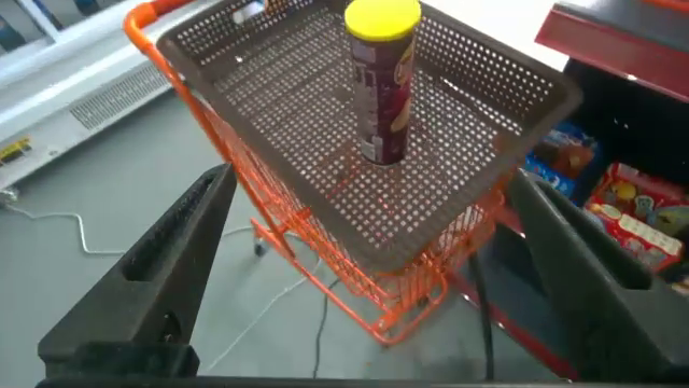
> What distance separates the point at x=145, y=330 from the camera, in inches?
Depth: 2.8 inches.
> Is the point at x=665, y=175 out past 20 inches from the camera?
Yes
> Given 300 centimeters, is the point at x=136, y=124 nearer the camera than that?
Yes
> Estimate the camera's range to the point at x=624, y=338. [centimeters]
Roughly 7.1 centimeters.
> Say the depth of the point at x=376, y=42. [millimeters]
Approximately 302 millimeters.
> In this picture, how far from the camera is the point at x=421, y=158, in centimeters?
47.5 centimeters, roughly.
